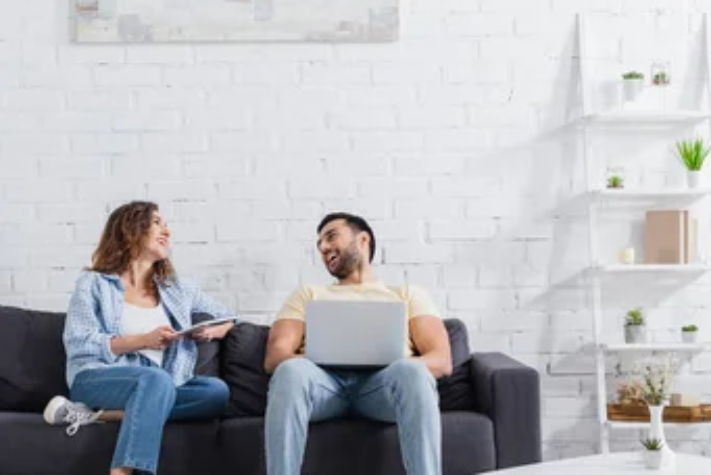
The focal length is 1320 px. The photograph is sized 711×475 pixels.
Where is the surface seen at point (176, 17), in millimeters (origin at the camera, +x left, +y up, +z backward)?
(668, 820, -4910)

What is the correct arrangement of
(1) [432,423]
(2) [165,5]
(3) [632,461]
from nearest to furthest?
1. (3) [632,461]
2. (1) [432,423]
3. (2) [165,5]

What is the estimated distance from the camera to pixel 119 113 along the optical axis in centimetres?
492

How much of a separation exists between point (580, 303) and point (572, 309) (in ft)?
0.13

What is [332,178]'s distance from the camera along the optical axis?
16.3ft

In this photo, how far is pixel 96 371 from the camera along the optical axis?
395 cm

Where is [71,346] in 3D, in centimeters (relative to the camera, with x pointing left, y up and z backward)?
(89, -34, -406)

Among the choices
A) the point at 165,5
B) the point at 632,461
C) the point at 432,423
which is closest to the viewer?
the point at 632,461

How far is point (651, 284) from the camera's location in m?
5.09

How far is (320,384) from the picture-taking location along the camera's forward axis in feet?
12.7

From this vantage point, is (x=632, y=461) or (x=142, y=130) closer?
(x=632, y=461)

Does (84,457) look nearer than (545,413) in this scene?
Yes

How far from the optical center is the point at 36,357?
4.30m

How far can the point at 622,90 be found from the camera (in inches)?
197

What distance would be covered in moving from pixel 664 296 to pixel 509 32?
1.16 metres

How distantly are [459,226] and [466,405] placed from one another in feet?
2.96

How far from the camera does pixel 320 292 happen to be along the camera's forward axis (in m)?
4.27

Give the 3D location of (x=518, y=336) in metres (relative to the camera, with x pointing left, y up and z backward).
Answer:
(-0.61, -0.37, -5.02)

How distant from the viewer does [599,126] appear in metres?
5.09

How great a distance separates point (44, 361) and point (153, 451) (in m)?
0.72

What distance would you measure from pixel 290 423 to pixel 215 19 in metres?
1.84

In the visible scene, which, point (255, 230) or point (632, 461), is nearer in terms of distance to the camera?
point (632, 461)

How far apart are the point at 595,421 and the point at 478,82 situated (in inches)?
53.4
